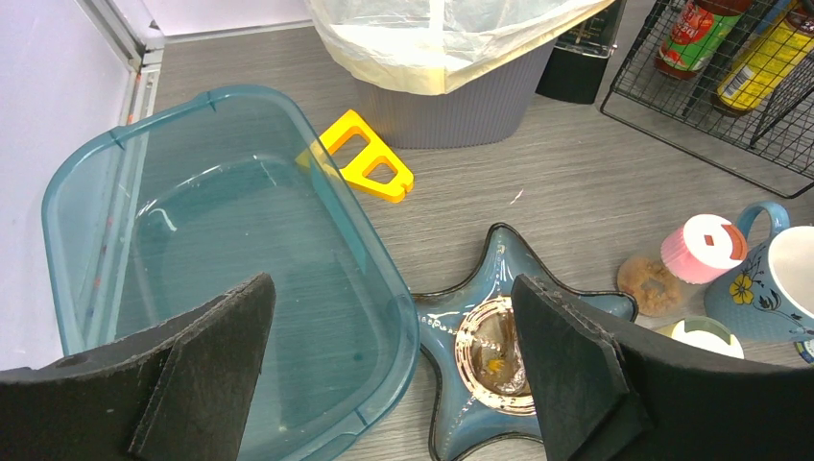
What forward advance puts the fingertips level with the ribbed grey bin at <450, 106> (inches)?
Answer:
11.3 in along the approach axis.
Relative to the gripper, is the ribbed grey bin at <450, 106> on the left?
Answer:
no
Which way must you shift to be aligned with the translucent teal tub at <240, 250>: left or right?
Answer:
Left, as far as I can tell.
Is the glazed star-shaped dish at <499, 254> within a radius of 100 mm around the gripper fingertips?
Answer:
no
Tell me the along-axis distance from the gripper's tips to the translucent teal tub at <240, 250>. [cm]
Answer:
Looks like 18.7 cm.
